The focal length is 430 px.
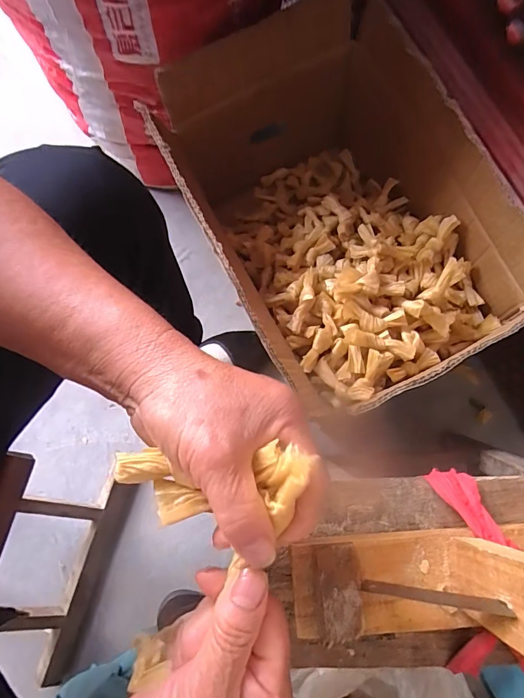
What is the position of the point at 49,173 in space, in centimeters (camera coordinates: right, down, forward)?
(-15.4, -12.7, 32.8)

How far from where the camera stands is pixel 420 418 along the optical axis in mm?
667

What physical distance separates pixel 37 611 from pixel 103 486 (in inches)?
7.17

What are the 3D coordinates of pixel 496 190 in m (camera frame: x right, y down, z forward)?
(0.259, -0.173, 0.465)

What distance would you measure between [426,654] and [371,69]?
2.176 feet

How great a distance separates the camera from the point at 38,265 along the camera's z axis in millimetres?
231

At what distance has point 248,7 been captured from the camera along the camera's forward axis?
55.9cm

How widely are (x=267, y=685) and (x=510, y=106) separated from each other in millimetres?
528

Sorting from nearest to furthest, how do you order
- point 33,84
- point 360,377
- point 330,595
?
point 330,595
point 360,377
point 33,84

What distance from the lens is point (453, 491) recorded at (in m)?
0.297

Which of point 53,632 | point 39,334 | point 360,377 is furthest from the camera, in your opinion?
point 53,632

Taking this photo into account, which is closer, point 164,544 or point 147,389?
point 147,389

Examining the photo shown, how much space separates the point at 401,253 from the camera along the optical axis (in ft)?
1.733

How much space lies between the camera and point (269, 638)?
20.2 cm

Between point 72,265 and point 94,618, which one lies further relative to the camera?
point 94,618

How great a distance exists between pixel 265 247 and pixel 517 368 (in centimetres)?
40.5

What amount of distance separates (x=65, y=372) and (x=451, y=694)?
1.487 ft

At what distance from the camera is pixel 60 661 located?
0.588m

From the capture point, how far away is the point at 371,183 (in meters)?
0.698

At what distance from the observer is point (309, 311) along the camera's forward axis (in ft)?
1.675

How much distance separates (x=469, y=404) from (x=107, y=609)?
63.7 centimetres

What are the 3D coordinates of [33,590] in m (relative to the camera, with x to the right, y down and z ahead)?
(-0.332, 0.354, 0.620)
